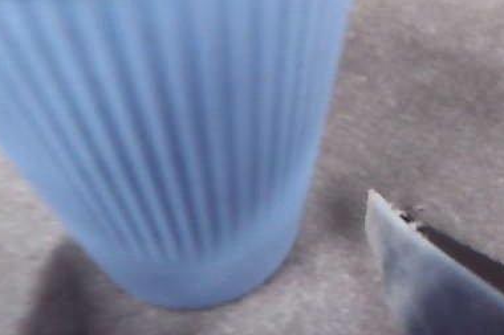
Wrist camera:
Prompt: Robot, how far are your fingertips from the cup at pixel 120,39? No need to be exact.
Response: 3 inches

